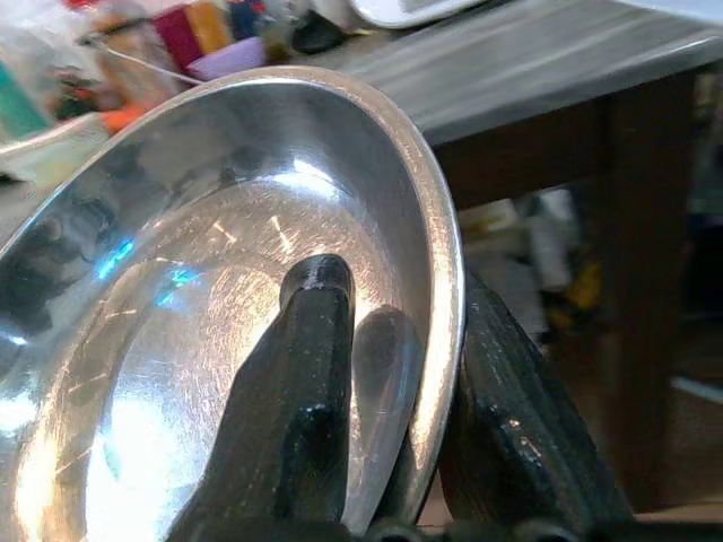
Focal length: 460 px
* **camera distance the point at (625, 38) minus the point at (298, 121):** 20cm
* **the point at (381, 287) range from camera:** 12cm
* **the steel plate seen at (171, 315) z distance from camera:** 16cm
